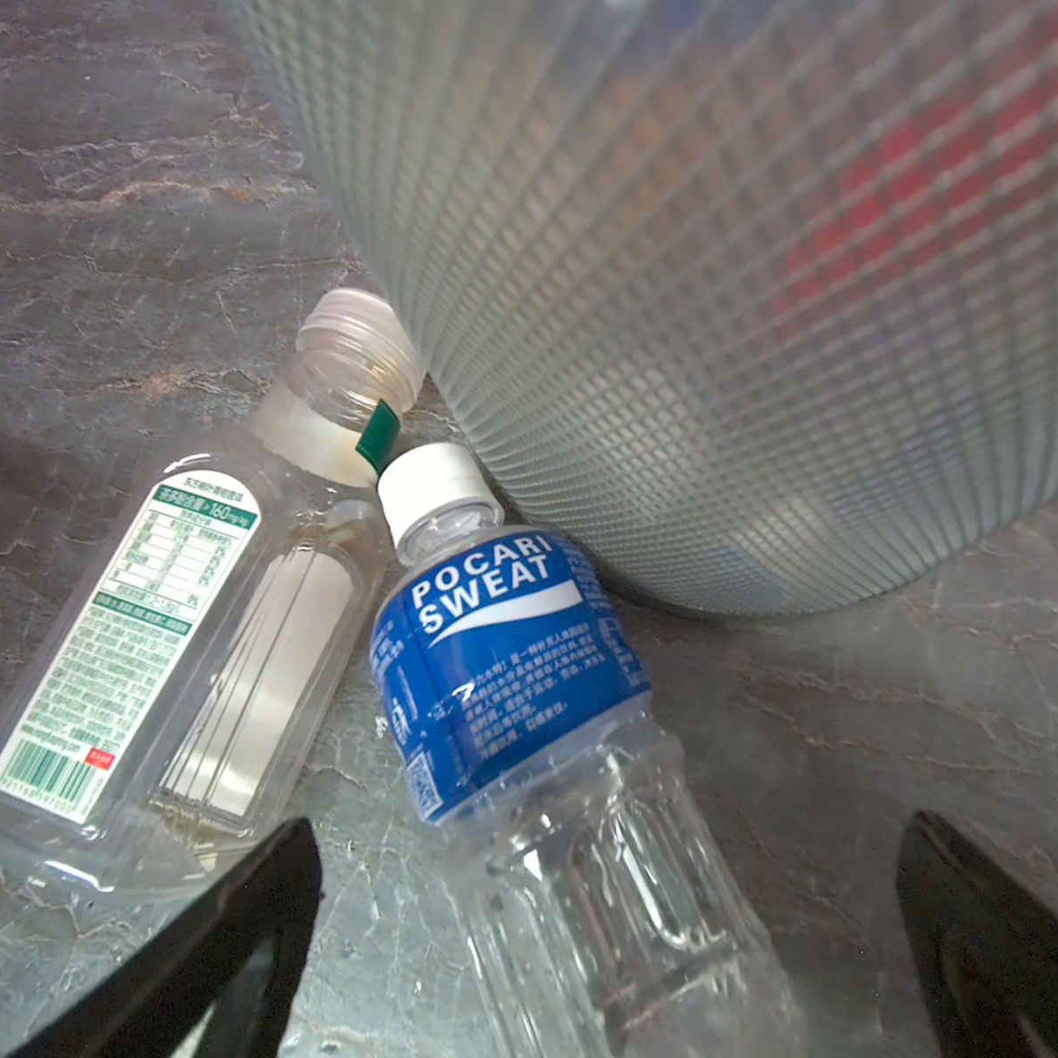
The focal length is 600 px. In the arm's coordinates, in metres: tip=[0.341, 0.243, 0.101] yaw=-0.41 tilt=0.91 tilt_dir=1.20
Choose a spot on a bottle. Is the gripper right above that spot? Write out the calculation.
Bottle: pixel (619, 942)
Spot straight below the gripper: (601, 845)
Error right in the picture: about 0.003 m
Error up in the picture: about -0.015 m
Picture right, in the arm's axes = (cos(yaw), sin(yaw)) = (cos(-0.41), sin(-0.41)) = (0.917, -0.399)
Picture up, in the arm's axes = (-sin(yaw), cos(yaw)) = (0.399, 0.917)
Move = error right * picture right + error up * picture up = 0.003 * (0.917, -0.399) + (-0.015) * (0.399, 0.917) = (-0.003, -0.015) m
Goal = tip + move = (0.341, 0.243) + (-0.003, -0.015) = (0.338, 0.228) m
Length of the move = sqrt((-0.003)^2 + (-0.015)^2) = 0.015 m
Lined up (within 0.02 m)? 0.015 < 0.02, so yes
